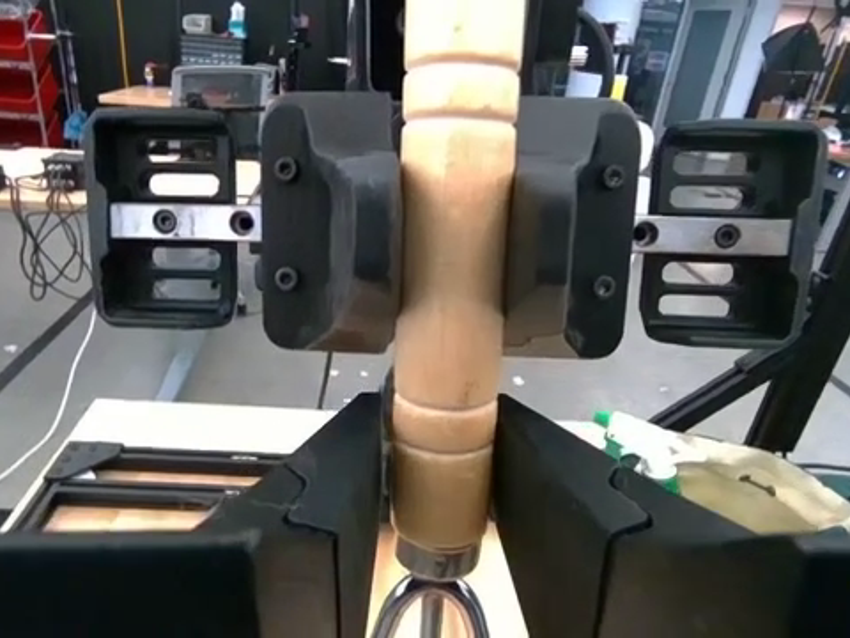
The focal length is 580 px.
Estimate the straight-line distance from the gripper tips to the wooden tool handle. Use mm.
~35 mm
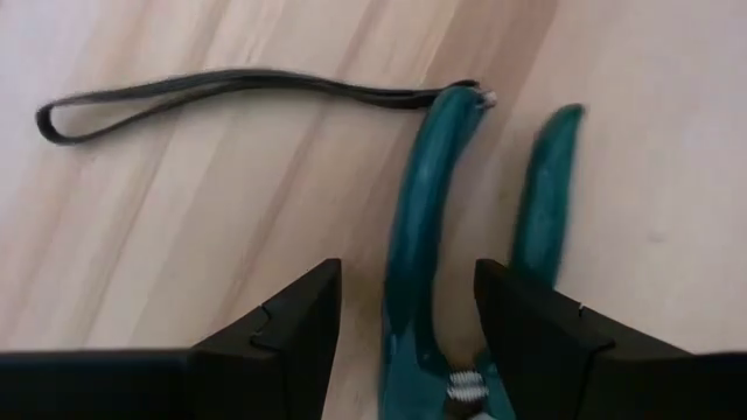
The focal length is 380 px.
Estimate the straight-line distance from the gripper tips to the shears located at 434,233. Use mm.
~19 mm
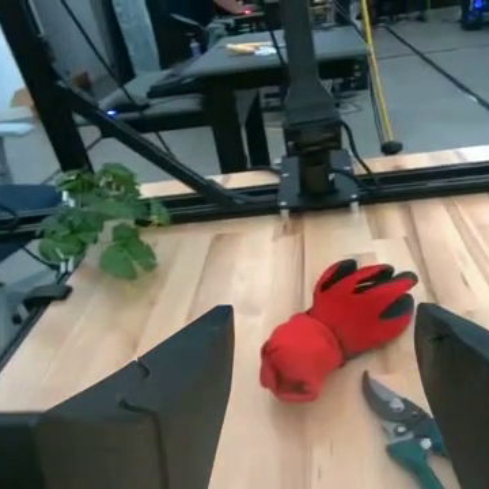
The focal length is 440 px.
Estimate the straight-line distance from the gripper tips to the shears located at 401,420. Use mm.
~282 mm
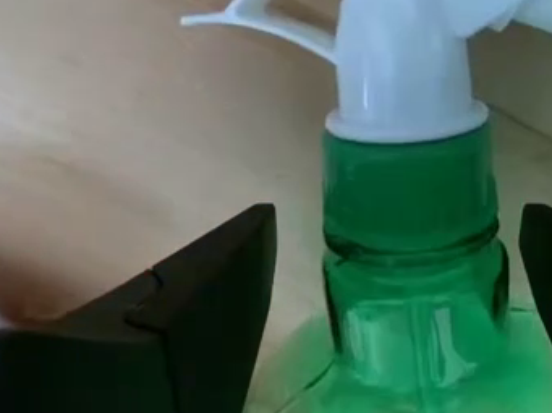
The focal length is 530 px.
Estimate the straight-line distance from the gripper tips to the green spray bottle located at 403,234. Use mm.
~25 mm
